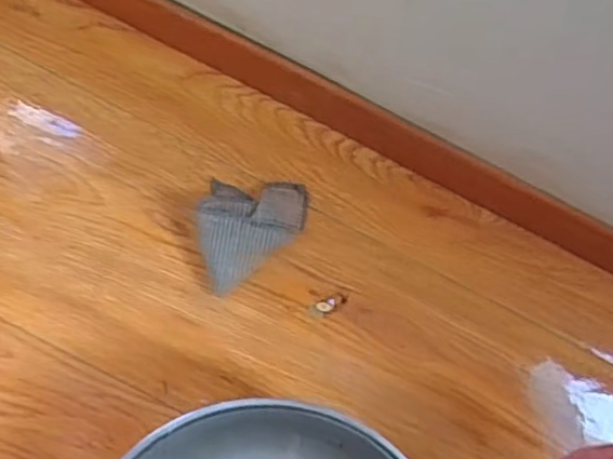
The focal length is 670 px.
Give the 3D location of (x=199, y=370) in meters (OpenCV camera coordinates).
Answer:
(-0.086, 0.114, 0.541)

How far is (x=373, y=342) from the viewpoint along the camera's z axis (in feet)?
1.81

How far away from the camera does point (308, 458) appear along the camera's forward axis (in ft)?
1.69

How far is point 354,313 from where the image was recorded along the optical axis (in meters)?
0.55

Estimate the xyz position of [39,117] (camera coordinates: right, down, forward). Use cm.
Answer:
(-21.9, -9.2, 55.5)

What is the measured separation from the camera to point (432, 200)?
0.57 m

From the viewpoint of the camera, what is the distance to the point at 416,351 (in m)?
0.55

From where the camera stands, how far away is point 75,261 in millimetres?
544

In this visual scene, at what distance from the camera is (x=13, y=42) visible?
1.834 feet

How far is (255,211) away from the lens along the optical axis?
53.4cm

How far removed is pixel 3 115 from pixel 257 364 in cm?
29.2

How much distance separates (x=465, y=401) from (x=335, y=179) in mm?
211

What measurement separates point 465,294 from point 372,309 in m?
0.08

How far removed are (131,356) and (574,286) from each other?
0.37 m

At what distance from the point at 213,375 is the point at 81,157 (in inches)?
8.22

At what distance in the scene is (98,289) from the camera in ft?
1.78

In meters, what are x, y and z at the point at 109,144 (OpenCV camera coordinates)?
(-0.162, -0.071, 0.557)

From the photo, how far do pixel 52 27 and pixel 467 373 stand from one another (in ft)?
1.47
